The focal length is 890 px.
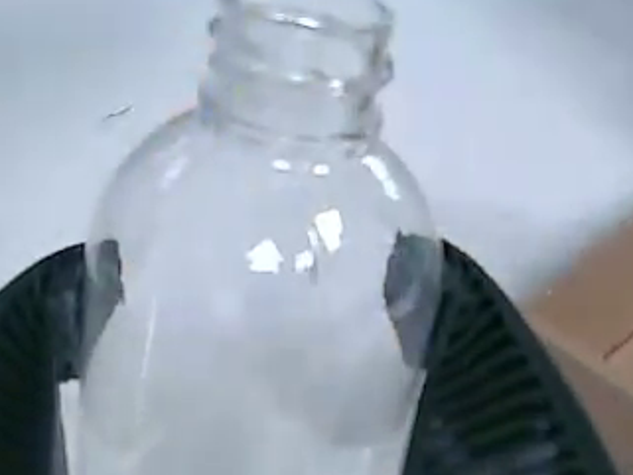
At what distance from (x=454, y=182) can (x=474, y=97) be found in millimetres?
64

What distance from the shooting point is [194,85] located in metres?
0.399

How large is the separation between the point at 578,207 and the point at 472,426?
0.807 ft

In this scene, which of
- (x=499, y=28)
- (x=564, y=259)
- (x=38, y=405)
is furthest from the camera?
(x=499, y=28)

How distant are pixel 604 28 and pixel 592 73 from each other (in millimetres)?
48

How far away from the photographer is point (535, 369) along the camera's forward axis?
0.104 m

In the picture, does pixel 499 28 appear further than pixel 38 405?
Yes

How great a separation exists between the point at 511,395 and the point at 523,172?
25.6cm

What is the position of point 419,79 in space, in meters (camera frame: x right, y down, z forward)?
(0.047, -0.072, 0.403)

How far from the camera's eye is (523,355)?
0.106m

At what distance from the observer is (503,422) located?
99 millimetres

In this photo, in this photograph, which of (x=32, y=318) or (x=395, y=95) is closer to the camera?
(x=32, y=318)

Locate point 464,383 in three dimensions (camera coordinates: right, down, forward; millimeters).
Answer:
(17, 17, 106)

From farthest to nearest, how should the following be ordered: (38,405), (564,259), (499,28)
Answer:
(499,28) → (564,259) → (38,405)

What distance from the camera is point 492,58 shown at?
1.369 ft

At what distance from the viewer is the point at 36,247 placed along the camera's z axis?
1.025ft

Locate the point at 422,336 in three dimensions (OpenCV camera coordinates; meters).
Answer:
(0.013, 0.012, 0.116)

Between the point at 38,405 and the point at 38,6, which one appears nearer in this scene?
the point at 38,405

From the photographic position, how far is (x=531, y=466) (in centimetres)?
9.3

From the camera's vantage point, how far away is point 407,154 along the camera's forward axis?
35.8 centimetres

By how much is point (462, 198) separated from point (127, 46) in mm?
192

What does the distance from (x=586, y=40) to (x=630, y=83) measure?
4.3cm

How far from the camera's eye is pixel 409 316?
0.115 meters
